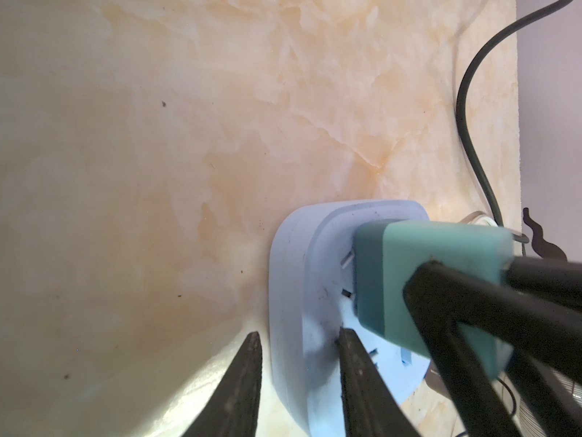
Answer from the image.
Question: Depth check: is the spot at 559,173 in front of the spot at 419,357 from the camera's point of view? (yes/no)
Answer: No

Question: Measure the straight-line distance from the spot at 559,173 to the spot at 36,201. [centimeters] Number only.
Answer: 56.0

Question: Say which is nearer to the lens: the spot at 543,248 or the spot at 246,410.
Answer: spot at 246,410

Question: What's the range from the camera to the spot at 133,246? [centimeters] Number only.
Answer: 8.5

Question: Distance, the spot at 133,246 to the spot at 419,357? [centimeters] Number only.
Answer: 14.9

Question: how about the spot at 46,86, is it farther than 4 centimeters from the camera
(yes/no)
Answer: Yes

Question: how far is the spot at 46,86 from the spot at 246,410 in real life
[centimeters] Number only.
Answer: 10.7

